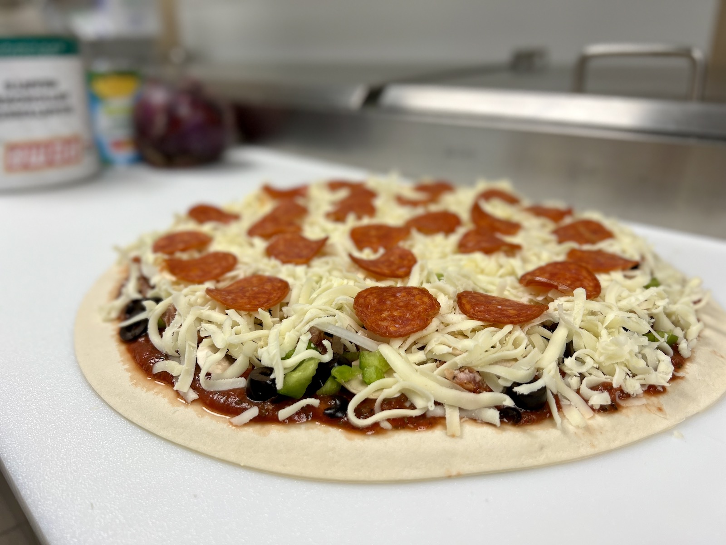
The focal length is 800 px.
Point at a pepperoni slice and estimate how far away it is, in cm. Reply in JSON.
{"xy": [497, 308], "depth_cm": 37.3}
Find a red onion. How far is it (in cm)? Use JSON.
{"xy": [179, 125], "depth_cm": 74.5}
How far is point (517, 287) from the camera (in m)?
0.404
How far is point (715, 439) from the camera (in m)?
0.332
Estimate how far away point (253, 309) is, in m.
0.376
